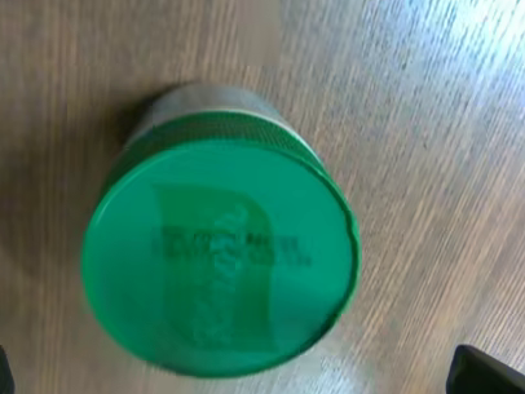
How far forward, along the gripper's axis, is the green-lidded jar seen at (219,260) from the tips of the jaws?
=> Around 0.5 in.
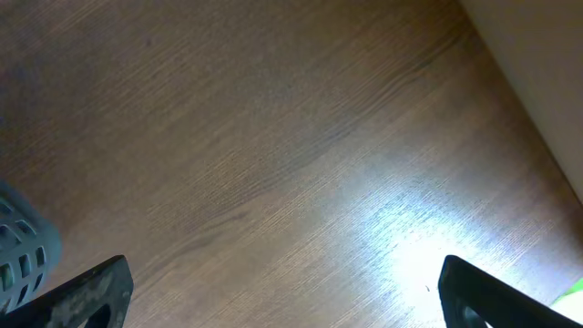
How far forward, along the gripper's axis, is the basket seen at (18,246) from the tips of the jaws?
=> Around 4.7 in.
